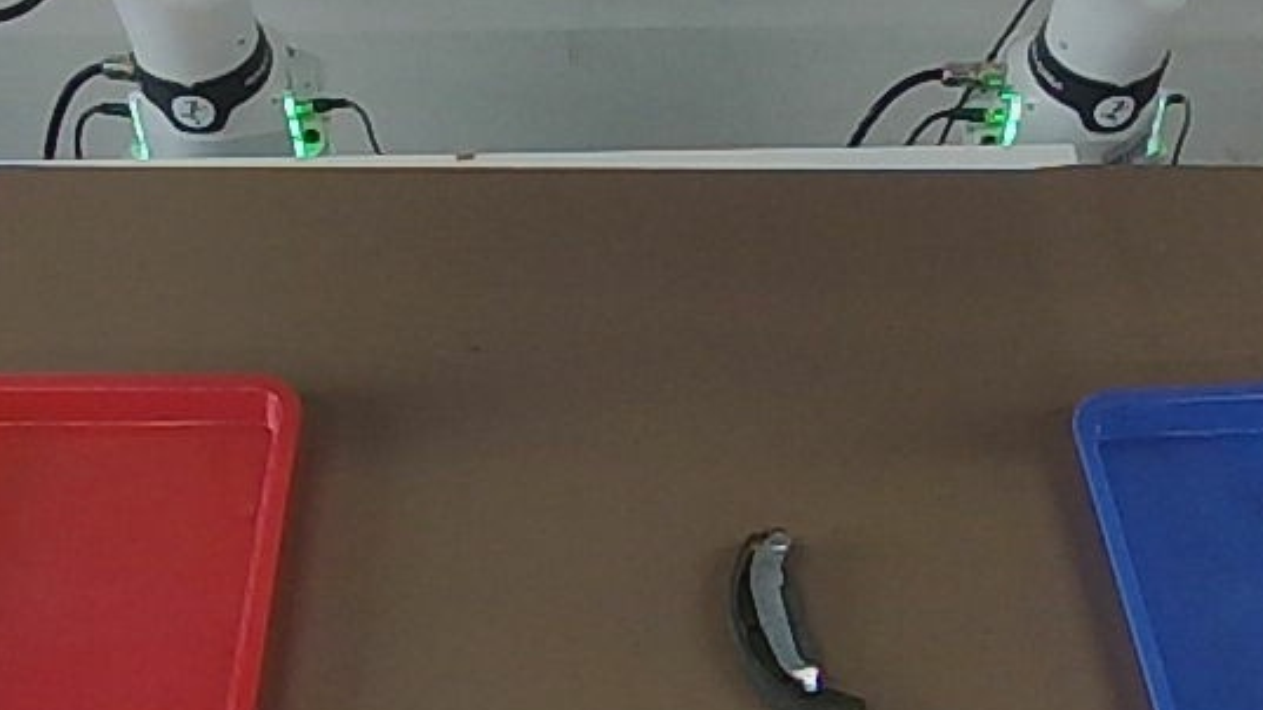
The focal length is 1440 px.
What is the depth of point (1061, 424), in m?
1.091
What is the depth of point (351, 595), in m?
0.998
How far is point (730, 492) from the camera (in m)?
1.056
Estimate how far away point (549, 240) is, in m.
1.200
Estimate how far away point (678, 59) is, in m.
1.941
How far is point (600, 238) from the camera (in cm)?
120.1
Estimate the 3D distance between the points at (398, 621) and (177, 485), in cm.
20.2
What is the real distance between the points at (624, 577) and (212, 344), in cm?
38.5
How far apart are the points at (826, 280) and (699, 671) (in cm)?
36.7
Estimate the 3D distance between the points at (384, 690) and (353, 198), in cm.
46.0
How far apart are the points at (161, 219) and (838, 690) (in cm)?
68.5
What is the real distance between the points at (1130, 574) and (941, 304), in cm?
28.2
